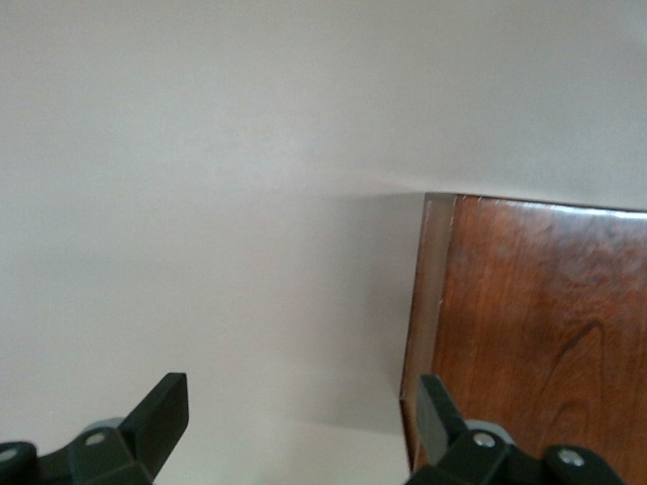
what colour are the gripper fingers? The gripper fingers are black.
Checking: how far is the spot at (583, 19) from my camera right now (centimetres)? Tell me briefly. Looks like 54.8 cm.
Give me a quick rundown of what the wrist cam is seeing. A glossy reddish-brown wood-grain piece with a flat face and a narrow side edge sits on the right, against a plain, pale greyish surface. Two gripper fingers with visible screws poke in along the bottom. The left side is mostly empty.
quick check: the spot at (191, 222) or the spot near (536, 333) closer to cam? Tell me briefly. It looks like the spot near (536, 333) is nearer.
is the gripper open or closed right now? Open, fingers well apart
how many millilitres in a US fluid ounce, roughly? One US fluid ounce is about 29.57 millilitres.
Range to the spot at (265, 135) (centimetres)? Tell me briefly. Depth: 61.5 cm.
What depth does the camera see the spot at (578, 309) at (centimetres)? Tell me briefly. I'd estimate 39.5 cm.
